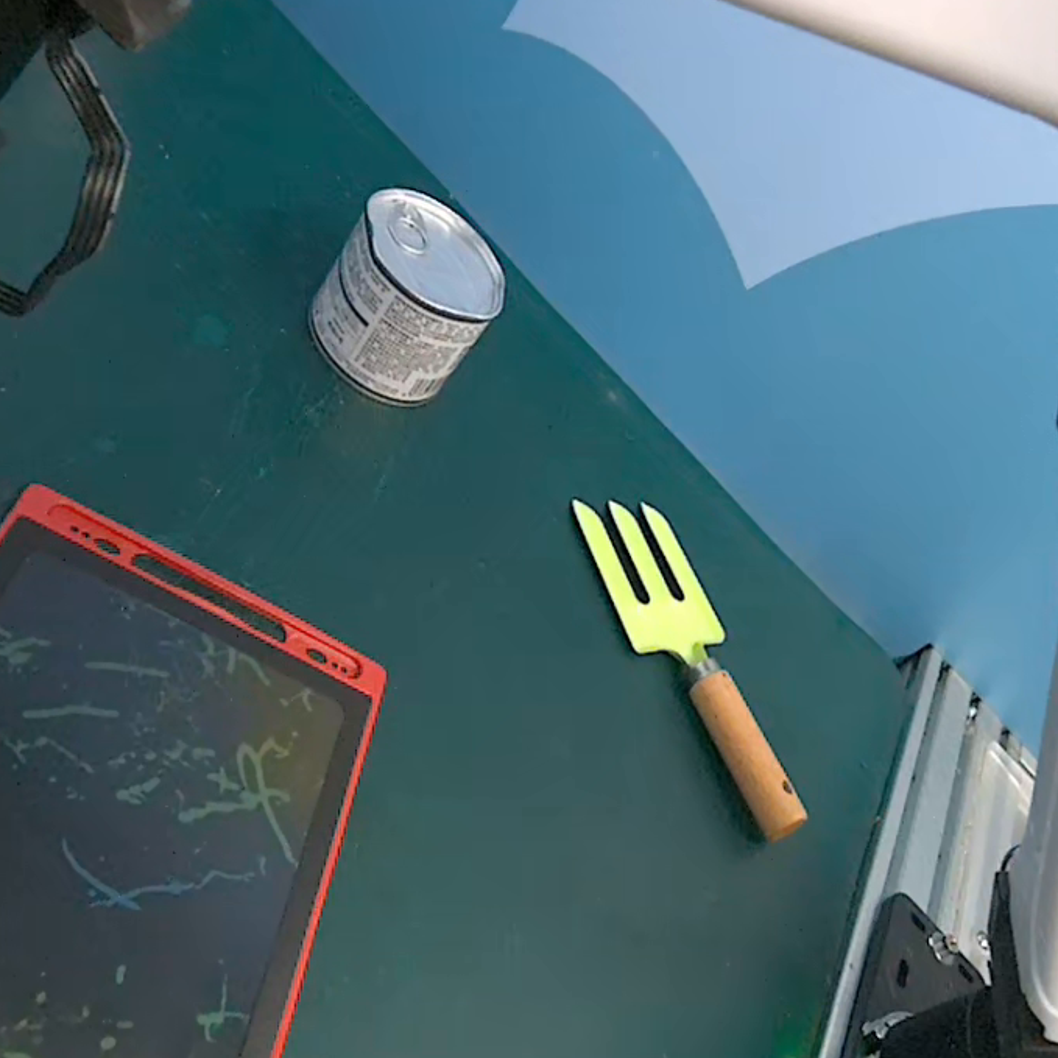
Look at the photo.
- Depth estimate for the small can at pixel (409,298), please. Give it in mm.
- 454 millimeters.
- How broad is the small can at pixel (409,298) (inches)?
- 2.7 inches.
